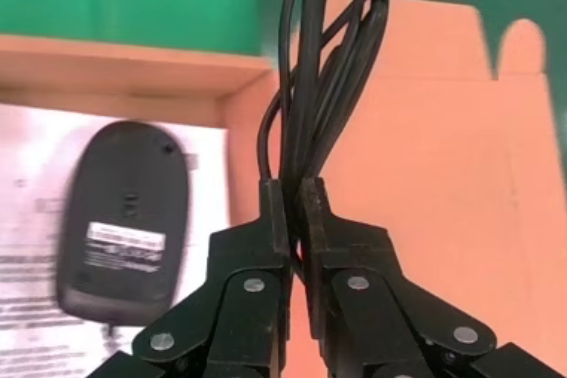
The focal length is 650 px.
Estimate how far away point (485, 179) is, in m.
0.394
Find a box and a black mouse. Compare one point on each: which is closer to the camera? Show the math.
Box: pixel (444, 171), depth ≈ 37.7 cm
Black mouse: pixel (124, 231), depth ≈ 31.1 cm
Compare the depths: 31.1 < 37.7
Closer to the camera: black mouse
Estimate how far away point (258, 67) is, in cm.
33.0
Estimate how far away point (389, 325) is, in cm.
10.2
